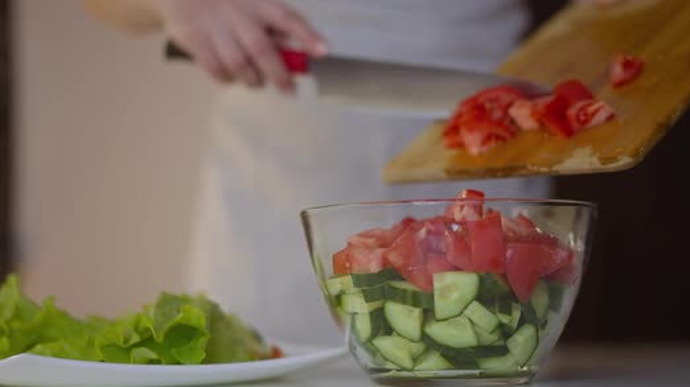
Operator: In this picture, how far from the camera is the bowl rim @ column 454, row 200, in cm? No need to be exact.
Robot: 105 cm
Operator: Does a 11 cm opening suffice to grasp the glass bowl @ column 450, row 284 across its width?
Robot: no
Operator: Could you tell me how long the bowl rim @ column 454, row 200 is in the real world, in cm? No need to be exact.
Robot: 20 cm
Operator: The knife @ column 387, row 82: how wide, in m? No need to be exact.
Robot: 0.04 m
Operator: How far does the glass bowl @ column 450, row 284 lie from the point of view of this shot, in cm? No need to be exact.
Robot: 103 cm
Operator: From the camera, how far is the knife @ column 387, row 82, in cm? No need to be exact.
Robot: 148 cm
